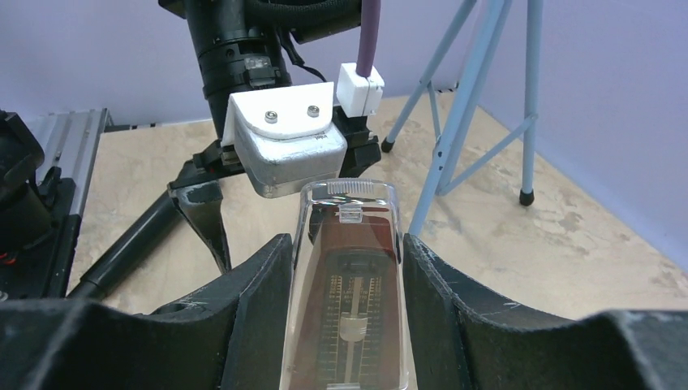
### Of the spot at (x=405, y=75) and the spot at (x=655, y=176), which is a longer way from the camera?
The spot at (x=405, y=75).

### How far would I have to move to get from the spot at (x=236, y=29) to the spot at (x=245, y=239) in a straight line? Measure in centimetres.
About 27.7 cm.

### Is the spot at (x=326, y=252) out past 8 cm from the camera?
Yes.

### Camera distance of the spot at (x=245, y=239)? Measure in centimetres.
About 43.2 cm.

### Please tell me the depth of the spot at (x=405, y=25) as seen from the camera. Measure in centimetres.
About 70.1 cm.

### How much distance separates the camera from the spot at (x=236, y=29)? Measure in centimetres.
About 20.8 cm.

